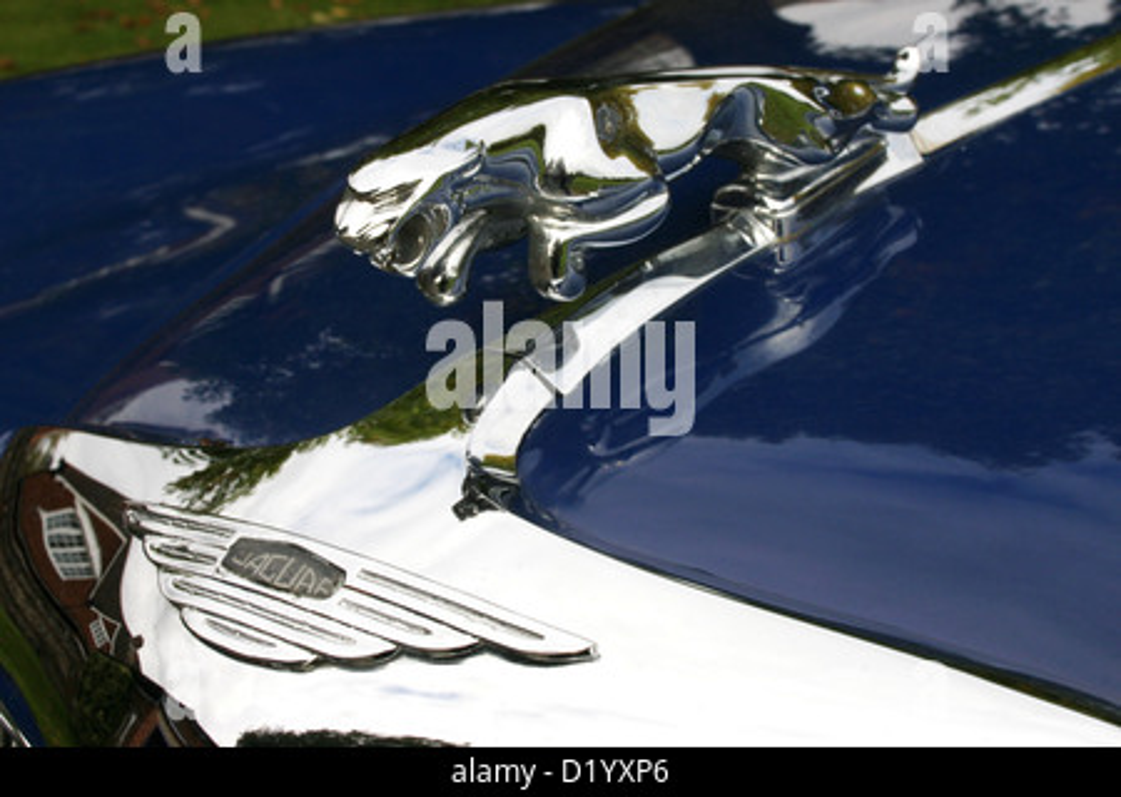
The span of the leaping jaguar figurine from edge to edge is 4.5 cm.
